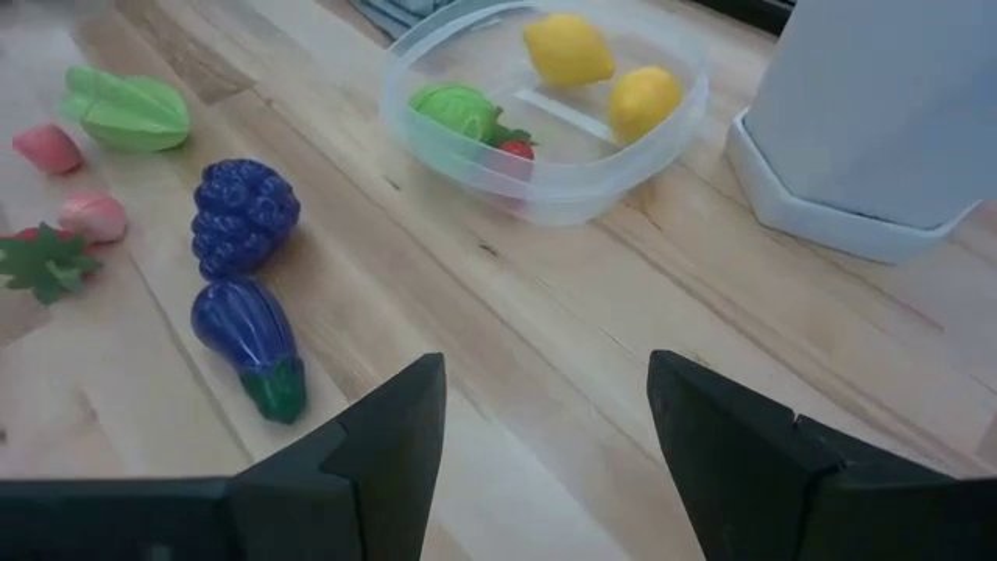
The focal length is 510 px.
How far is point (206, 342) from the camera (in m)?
0.221
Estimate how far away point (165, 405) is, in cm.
22.7
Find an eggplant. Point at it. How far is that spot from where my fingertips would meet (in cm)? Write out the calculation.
Where the fingertips would meet: pixel (549, 369), depth ≈ 10.9 cm
Eggplant: pixel (240, 324), depth ≈ 21.6 cm
Forward = object depth - fingertip depth = 21.6 - 10.9 = 10.7 cm
Right of the fingertips ≈ -12.2 cm
Down from the fingertips ≈ -0.1 cm
Distance = sqrt(forward^2 + right^2 + down^2) = sqrt(10.7^2 + (-12.2)^2 + (-0.1)^2) = 16.2 cm
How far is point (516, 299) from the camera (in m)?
0.255
